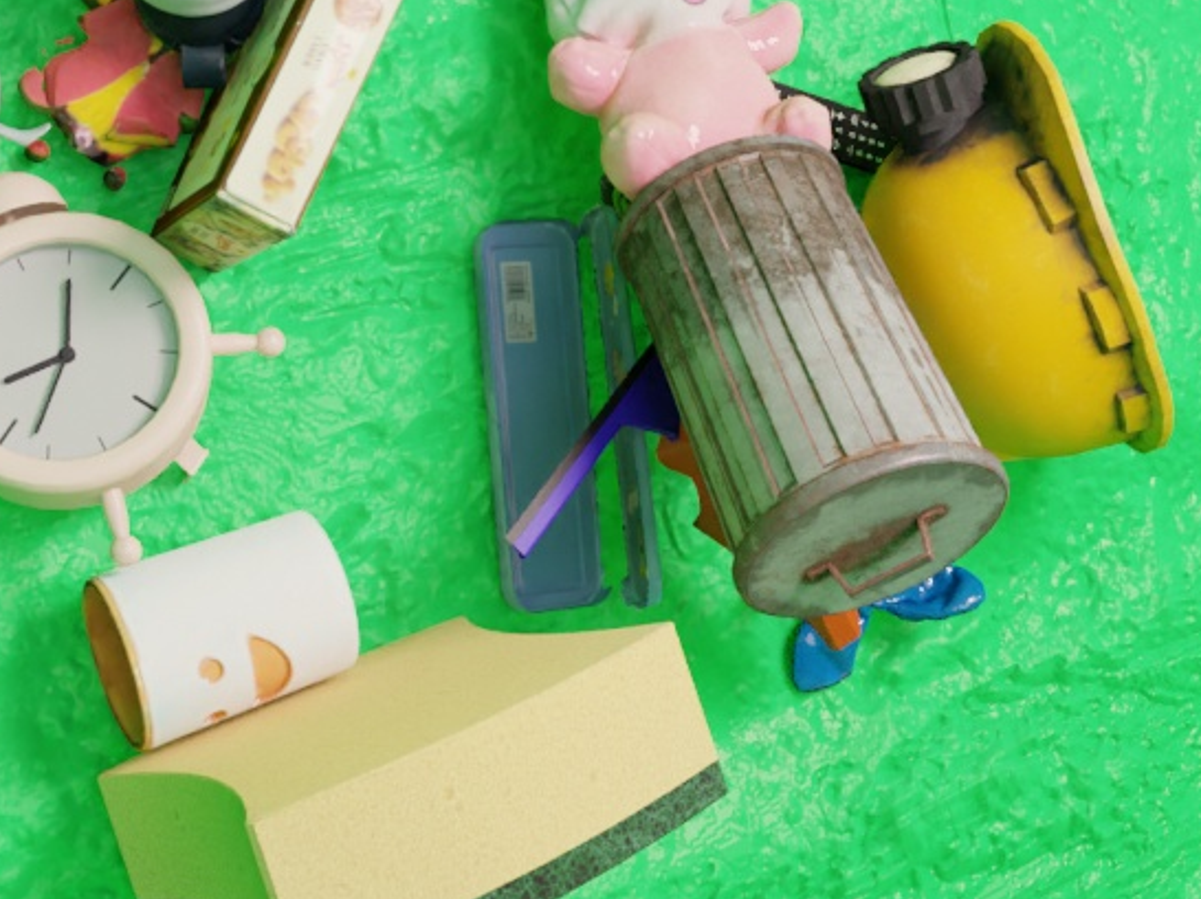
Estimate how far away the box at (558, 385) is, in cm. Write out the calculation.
Edges: (550, 221), (583, 605)
Real span ≈ 19.9 cm
Span in the image = sqrt((583 - 550)^2 + (605 - 221)^2) = 385 px
Focal length ≈ 2020 px
Depth = focal length * real span / span in the image = 2020 * 19.9 / 385 = 104.4 cm
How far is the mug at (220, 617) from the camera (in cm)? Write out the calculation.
Edges: (98, 675), (347, 577)
Real span ≈ 12.5 cm
Span in the image = sqrt((347 - 98)^2 + (675 - 577)^2) = 268 px
Depth = focal length * real span / span in the image = 2020 * 12.5 / 268 = 94.2 cm
